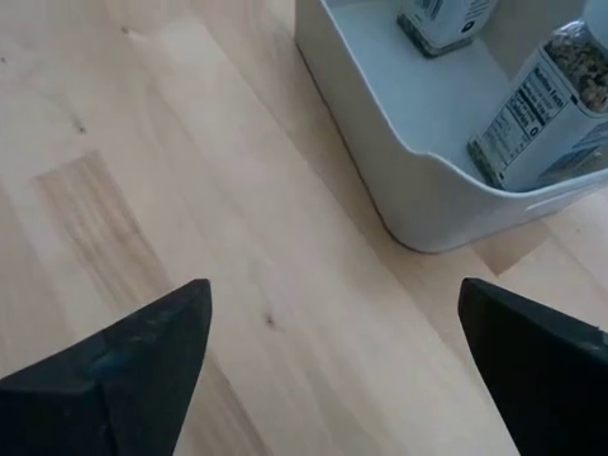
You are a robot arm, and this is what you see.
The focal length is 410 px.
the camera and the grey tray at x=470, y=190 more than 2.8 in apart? Yes.
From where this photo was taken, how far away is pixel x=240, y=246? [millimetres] 205
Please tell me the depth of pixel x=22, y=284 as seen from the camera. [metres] 0.19
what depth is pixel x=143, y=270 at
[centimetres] 20
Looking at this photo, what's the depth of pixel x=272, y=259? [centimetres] 20
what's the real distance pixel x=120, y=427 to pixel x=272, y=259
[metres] 0.14
